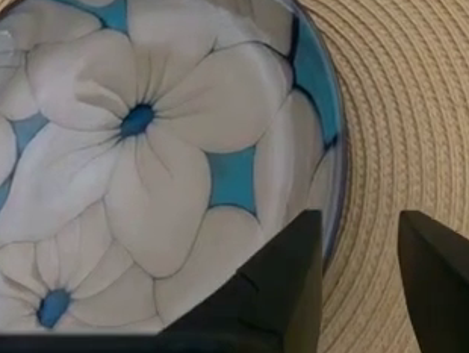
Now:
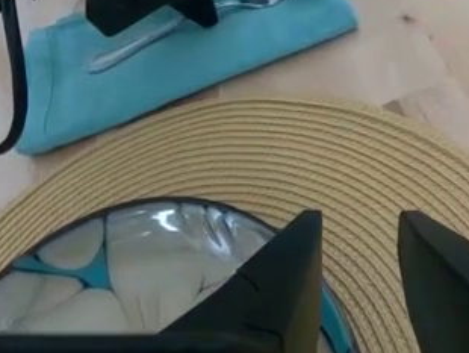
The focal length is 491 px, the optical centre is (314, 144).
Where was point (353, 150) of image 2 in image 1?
out of view
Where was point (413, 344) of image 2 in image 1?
[412, 153]
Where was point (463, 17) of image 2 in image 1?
out of view
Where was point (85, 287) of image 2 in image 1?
[103, 26]
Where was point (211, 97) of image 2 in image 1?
out of view
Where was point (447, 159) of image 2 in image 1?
out of view
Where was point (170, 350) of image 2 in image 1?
on the gripper
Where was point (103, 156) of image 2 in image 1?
out of view
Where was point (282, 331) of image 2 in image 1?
on the gripper
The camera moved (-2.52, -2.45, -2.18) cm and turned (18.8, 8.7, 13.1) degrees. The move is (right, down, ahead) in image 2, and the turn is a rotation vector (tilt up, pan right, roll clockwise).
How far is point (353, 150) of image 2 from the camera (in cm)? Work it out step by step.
In image 1: out of view, so can't triangulate
Depth ≈ 26.4 cm
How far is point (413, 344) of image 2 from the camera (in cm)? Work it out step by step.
In image 1: (412, 153)
Lens distortion: small
Corrected for the turn = (412, 153) rotated by (-18.8, -8.7, -13.1) degrees = (358, 303)
Disparity in x = 358 - 413 = -55 px
Pixels from centre = 358 - 314 = 44 px
Depth = (focal length × move right - pixels from centre × move ahead) / disparity = (491 × (-2.52) - 44 × (-2.18)) / (-55) = (-1237.32 - (-95.92)) / (-55) = -1141.4 / (-55) = 20.8 cm
